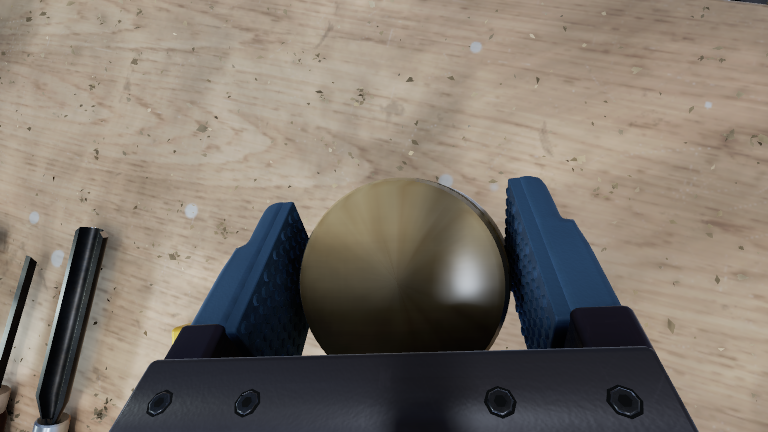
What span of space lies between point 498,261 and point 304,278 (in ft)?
0.194

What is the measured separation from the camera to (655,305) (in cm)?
23.3

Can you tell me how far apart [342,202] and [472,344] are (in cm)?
5.7

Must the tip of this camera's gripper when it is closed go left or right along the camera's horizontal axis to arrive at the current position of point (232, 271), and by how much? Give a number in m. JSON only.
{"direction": "left", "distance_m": 0.050}

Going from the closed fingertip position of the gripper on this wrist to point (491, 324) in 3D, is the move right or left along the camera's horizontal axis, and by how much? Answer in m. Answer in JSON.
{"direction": "right", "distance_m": 0.023}

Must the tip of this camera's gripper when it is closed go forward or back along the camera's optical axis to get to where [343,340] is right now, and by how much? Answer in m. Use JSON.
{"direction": "back", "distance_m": 0.022}

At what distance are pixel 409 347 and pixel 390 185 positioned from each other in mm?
48

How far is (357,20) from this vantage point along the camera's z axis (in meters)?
0.285

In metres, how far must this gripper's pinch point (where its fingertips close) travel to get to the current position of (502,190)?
0.148

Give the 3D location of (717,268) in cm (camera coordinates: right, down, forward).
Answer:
(21.1, 3.3, 22.8)

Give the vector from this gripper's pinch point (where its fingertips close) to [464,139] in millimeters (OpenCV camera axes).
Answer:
(52, -62, 132)

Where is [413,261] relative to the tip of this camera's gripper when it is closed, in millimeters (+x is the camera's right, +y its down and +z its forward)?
(2, 8, -24)

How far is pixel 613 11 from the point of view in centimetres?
25.1

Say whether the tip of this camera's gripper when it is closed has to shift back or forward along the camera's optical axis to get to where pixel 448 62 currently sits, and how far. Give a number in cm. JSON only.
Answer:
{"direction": "forward", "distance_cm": 13.8}

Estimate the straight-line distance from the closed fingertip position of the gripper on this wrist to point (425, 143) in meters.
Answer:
0.151

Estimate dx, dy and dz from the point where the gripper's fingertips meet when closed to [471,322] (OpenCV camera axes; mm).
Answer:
(18, 25, -29)

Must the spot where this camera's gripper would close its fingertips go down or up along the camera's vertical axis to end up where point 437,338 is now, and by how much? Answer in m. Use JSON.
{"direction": "down", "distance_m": 0.030}

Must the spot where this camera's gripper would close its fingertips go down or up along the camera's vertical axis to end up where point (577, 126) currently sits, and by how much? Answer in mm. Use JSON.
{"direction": "up", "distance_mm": 68}

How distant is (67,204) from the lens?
323mm

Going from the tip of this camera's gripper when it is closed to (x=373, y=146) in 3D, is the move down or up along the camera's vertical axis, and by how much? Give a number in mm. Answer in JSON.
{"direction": "up", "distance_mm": 59}
